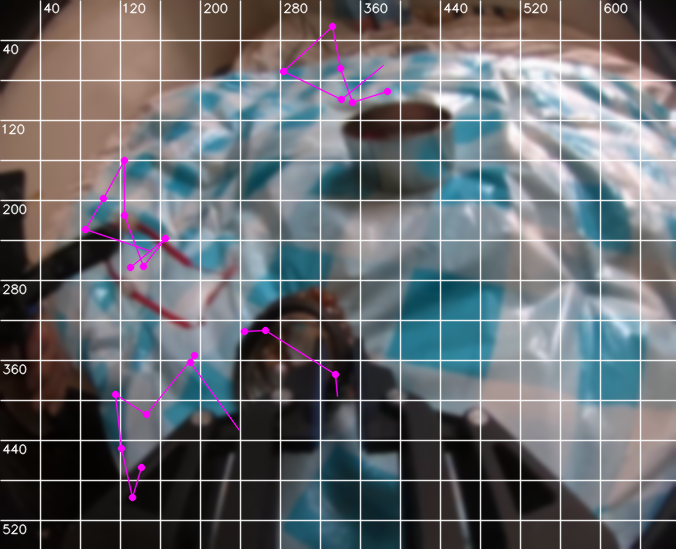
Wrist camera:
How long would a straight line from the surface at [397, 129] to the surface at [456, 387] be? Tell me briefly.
The distance is about 241 mm.

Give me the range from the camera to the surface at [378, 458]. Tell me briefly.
It's 100 mm away.

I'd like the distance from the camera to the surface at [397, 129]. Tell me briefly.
Its depth is about 229 mm.

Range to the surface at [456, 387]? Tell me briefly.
I'd estimate 109 mm.

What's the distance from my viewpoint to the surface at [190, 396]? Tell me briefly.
The depth is 145 mm.

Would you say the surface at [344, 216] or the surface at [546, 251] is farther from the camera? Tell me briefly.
It's the surface at [344, 216].

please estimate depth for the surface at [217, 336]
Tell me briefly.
The surface at [217, 336] sits about 173 mm away.

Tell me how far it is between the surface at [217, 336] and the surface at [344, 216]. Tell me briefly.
Roughly 131 mm in a straight line.

